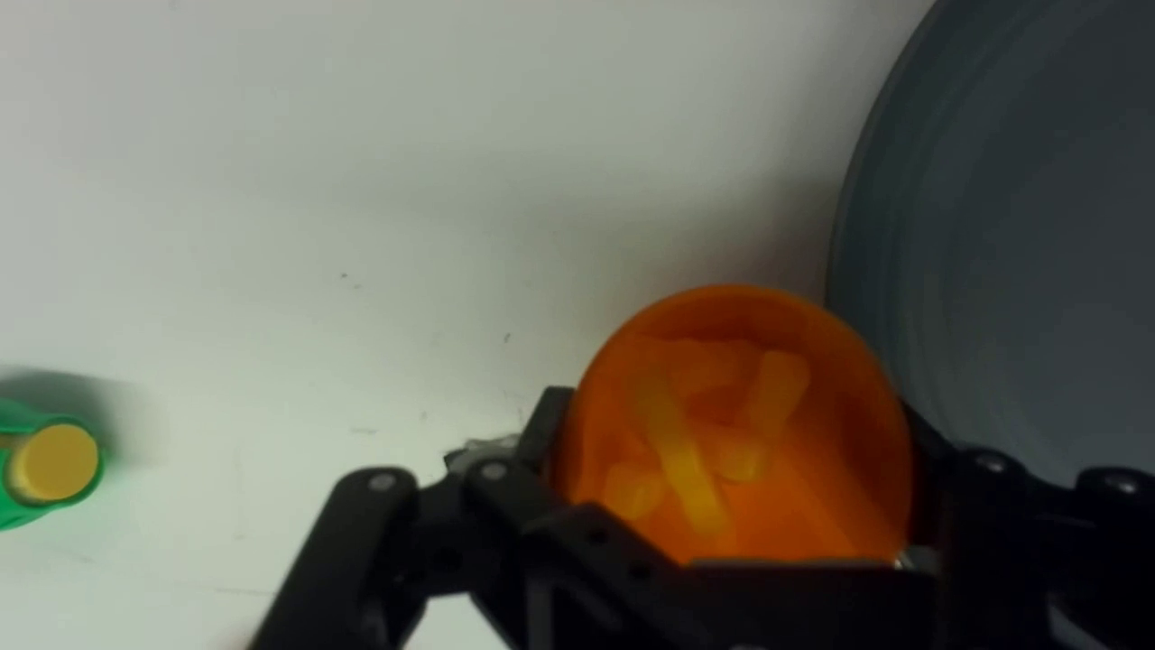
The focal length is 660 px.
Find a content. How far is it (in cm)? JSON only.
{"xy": [685, 469], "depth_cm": 14.2}
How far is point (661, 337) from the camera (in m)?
0.151
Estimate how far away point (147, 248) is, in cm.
23.4
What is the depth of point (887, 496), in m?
0.135
